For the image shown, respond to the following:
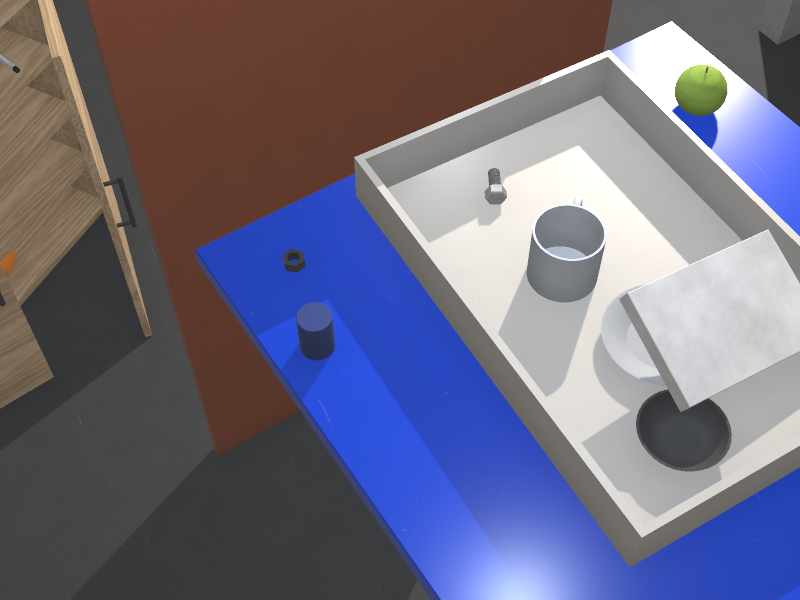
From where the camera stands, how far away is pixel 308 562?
78.27 inches

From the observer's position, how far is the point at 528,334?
1352 millimetres

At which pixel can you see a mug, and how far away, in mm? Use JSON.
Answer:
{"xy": [568, 241], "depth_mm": 1417}

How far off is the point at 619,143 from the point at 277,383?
822 mm

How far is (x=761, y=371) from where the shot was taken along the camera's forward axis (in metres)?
1.319

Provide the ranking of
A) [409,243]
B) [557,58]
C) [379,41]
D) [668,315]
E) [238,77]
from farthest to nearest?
1. [557,58]
2. [379,41]
3. [238,77]
4. [409,243]
5. [668,315]

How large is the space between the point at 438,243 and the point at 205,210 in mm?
376

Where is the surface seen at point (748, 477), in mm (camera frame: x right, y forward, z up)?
(362, 1165, -184)

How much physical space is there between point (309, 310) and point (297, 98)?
38.7 cm

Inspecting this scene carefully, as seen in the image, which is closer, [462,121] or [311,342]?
[311,342]

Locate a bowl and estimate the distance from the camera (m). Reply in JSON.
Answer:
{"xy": [683, 432], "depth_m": 1.267}

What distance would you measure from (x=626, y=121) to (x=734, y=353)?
1.413ft

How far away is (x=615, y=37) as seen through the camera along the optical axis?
110.24 inches

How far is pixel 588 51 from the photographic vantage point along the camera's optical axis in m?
1.874

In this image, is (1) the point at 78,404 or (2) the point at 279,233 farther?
(1) the point at 78,404

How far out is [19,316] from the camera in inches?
80.34

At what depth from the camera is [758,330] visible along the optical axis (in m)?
1.285

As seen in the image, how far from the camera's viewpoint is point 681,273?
4.214 feet

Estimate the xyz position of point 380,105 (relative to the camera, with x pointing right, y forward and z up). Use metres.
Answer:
(-0.029, 1.666, 0.289)
